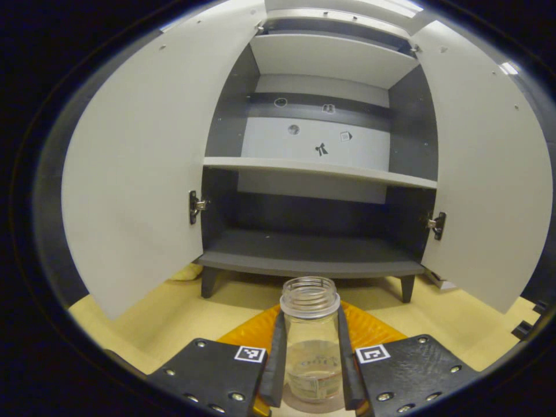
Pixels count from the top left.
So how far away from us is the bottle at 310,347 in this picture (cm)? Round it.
8
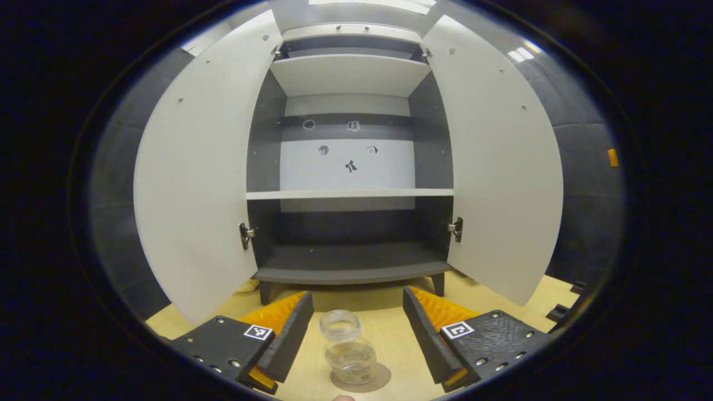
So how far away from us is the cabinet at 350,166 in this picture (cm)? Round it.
63
